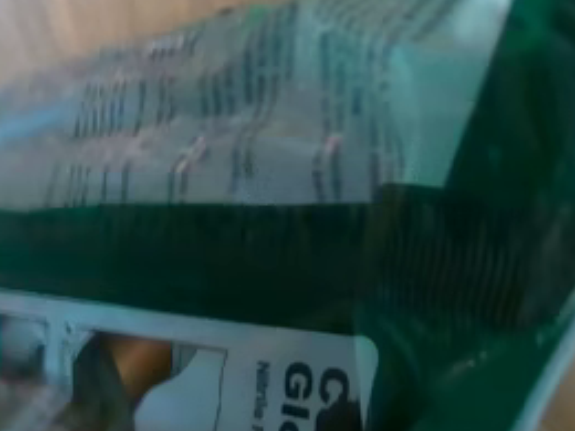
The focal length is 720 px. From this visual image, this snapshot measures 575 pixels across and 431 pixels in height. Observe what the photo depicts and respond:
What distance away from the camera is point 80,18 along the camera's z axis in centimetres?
48.7

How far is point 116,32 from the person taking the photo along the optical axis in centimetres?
51.5

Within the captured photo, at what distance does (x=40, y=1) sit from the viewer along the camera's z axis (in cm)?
45.7

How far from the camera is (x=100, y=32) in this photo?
1.664 feet

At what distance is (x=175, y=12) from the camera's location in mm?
536
